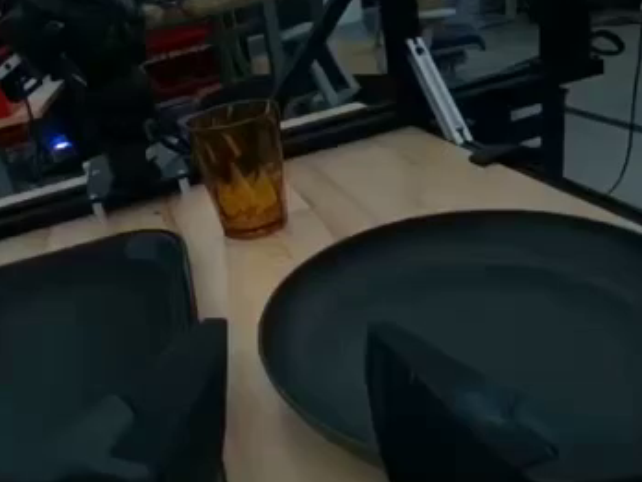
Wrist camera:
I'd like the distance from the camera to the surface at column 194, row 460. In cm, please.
approximately 7.1 centimeters
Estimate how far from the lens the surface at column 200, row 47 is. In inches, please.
approximately 118.0 inches
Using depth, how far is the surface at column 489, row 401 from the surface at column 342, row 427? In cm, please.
approximately 25.8 centimeters
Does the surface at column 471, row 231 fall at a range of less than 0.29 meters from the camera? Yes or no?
no
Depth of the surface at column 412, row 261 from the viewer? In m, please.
approximately 0.461 meters
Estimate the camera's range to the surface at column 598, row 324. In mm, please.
approximately 378 millimeters
